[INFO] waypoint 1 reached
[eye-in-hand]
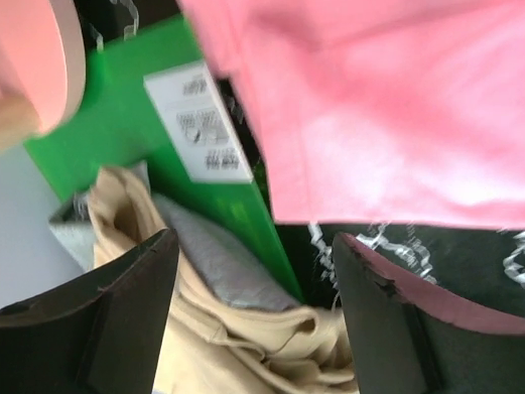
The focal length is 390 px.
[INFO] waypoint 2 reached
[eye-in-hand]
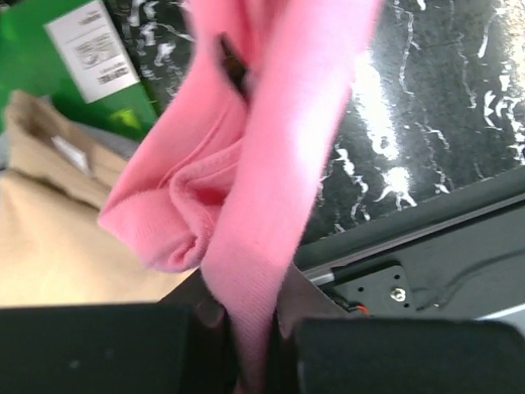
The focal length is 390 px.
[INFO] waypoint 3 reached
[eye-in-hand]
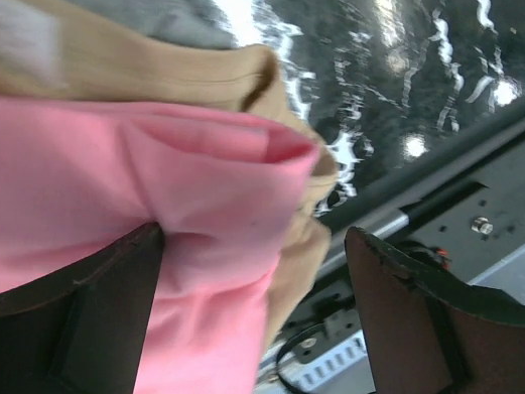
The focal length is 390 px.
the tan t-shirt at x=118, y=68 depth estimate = 12.9 centimeters
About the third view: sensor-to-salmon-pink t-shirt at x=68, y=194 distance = 12.9 centimeters
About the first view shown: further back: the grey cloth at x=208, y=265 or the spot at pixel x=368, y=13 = The grey cloth at x=208, y=265
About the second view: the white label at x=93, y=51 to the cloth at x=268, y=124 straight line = 29.2 centimeters
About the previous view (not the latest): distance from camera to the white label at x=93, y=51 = 32.5 centimeters
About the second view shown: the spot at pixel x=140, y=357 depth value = 4.2 centimeters
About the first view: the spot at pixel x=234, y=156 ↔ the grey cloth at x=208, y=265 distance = 6.8 centimeters
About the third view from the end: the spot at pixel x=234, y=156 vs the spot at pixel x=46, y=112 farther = The spot at pixel x=46, y=112
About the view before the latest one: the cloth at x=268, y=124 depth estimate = 9.4 centimeters
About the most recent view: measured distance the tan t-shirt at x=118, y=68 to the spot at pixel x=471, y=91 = 24.3 centimeters
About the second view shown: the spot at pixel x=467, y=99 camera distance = 35.7 centimeters
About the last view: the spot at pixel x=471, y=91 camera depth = 27.1 centimeters
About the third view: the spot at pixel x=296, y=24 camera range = 20.6 centimeters
